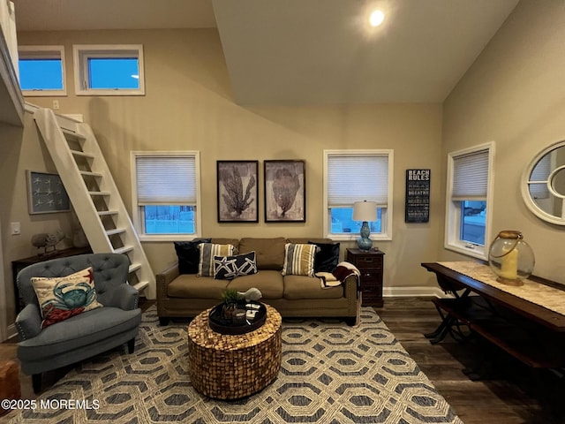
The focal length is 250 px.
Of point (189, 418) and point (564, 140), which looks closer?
point (189, 418)

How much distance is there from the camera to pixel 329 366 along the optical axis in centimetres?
224

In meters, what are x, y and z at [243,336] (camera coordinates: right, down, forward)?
(-0.30, 0.96, 1.93)

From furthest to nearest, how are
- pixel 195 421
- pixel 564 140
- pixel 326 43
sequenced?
pixel 326 43, pixel 564 140, pixel 195 421

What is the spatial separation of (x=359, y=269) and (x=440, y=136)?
2.36m

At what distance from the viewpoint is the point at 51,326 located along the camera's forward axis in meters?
2.06

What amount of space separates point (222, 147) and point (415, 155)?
291 cm

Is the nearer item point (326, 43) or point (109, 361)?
point (109, 361)

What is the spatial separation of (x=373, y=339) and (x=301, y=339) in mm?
773

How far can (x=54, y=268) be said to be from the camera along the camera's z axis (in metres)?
2.34

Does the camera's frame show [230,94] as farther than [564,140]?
Yes

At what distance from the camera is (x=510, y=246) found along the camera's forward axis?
213cm

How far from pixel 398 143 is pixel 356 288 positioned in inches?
90.0

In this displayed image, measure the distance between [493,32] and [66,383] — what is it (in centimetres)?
540

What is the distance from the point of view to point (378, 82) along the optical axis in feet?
11.2

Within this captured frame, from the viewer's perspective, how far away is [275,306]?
2.93 meters

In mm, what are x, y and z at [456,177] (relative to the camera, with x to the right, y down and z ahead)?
(2442, -476, 3498)

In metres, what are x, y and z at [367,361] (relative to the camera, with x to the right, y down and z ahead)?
(0.79, 1.38, 2.30)

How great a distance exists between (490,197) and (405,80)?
1848 millimetres

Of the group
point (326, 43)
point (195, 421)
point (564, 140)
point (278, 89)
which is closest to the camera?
point (195, 421)

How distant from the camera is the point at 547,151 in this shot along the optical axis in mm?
2252

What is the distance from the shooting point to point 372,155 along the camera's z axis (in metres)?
3.79

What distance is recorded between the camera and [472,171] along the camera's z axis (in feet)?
10.5
